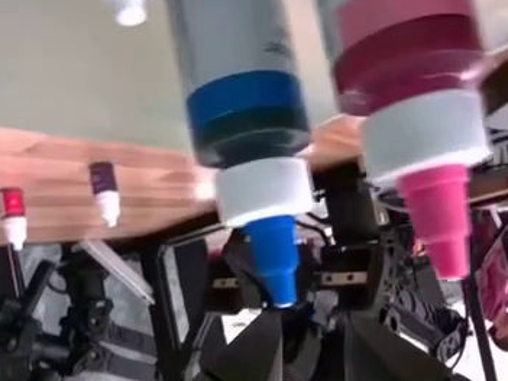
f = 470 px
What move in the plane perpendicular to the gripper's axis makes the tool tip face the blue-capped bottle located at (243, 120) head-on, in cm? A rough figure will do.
left 2 centimetres; up 5 centimetres
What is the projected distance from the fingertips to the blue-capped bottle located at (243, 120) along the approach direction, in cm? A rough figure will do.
3 centimetres
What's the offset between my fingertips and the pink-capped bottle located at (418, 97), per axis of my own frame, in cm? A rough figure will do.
right 2 centimetres; up 5 centimetres; forward 1 centimetre
